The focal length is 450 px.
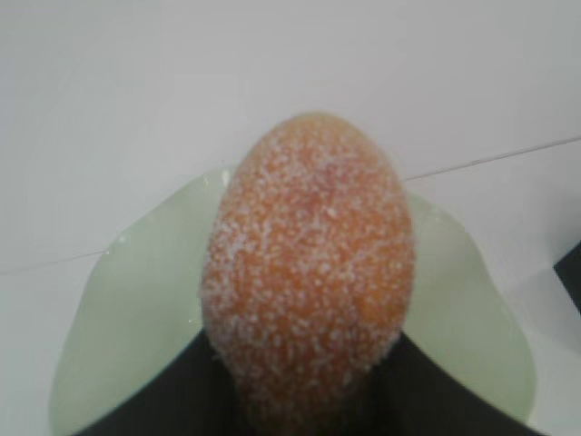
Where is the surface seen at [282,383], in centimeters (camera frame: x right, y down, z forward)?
(-0.1, 3.1, 7.7)

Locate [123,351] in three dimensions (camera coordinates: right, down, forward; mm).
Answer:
(-88, 78, 236)

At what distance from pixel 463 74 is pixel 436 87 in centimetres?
2.6

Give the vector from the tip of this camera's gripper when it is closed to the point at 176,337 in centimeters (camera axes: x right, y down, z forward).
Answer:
(-6.9, 4.7, 14.2)

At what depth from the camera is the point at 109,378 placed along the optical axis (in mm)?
226

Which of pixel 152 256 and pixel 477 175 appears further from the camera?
pixel 477 175

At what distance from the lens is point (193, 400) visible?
71mm

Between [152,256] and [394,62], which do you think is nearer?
[152,256]

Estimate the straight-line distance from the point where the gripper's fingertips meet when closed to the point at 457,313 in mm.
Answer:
141

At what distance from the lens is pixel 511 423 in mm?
63

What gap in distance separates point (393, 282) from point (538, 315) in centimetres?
22.9

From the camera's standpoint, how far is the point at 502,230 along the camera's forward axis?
295 millimetres

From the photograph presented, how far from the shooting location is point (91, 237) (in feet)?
1.041

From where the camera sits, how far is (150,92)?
38.6 centimetres

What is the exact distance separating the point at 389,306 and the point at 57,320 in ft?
0.892

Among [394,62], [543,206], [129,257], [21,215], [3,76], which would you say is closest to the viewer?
[129,257]

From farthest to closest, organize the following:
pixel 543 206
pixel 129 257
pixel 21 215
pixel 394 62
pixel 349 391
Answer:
pixel 394 62 > pixel 21 215 > pixel 543 206 > pixel 129 257 > pixel 349 391

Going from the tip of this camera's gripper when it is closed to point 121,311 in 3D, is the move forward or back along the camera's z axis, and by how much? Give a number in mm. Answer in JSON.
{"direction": "forward", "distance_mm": 120}

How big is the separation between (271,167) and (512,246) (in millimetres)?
253

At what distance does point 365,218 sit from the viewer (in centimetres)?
8.2

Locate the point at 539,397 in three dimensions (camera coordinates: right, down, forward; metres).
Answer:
(0.135, 0.105, 0.244)

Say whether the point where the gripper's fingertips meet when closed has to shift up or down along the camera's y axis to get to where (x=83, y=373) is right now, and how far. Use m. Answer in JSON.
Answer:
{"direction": "down", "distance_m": 0.051}

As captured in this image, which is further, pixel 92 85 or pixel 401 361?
pixel 92 85

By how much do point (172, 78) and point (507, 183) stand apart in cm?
28.3

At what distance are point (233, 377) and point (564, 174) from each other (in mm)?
310

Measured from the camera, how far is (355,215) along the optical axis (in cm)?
8.2

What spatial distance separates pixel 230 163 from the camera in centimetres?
34.1
